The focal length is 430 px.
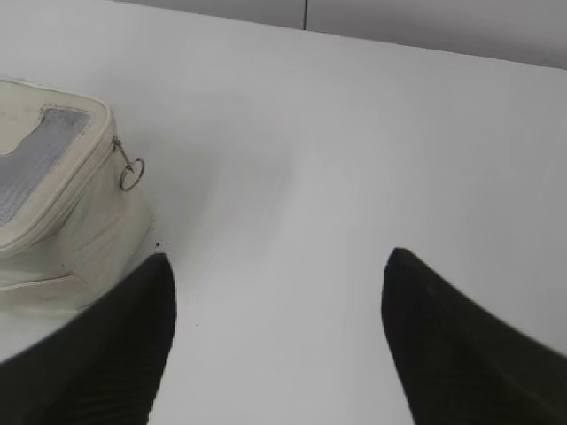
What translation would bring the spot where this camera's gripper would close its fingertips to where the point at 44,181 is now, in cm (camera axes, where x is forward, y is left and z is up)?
(15.0, 14.7, 3.4)

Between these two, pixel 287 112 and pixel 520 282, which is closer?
pixel 520 282

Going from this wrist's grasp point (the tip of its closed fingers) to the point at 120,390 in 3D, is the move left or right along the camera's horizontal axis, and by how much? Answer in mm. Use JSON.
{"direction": "left", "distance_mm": 30}

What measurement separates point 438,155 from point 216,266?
266mm

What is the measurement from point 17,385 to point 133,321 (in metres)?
0.03

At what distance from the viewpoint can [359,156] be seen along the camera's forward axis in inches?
18.58

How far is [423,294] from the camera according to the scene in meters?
0.09

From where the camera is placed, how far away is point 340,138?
48.6cm

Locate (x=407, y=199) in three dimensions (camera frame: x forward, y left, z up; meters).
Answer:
(0.443, -0.125, -0.003)

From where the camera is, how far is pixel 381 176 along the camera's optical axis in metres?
0.46

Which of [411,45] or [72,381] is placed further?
[411,45]

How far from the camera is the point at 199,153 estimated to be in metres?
0.47

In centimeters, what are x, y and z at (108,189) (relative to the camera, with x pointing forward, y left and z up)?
(31.7, 12.9, 0.5)

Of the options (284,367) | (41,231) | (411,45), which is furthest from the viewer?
(411,45)

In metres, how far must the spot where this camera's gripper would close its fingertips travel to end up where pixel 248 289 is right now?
0.27

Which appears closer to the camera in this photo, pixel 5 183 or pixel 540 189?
pixel 5 183

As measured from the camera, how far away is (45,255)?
280 millimetres

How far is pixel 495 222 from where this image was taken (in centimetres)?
43.1

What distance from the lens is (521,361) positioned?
0.229 feet

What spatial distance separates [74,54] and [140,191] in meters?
0.27

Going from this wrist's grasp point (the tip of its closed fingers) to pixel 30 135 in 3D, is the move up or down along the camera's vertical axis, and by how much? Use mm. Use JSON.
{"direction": "up", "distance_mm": 67}

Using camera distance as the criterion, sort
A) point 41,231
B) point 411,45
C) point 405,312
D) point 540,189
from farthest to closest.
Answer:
1. point 411,45
2. point 540,189
3. point 41,231
4. point 405,312

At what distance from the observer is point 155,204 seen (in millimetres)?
432

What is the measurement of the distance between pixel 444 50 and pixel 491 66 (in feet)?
0.26

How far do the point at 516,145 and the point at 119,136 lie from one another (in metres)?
0.44

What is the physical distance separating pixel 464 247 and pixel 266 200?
19.6 centimetres

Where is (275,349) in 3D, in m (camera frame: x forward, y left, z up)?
(0.359, 0.008, -0.126)
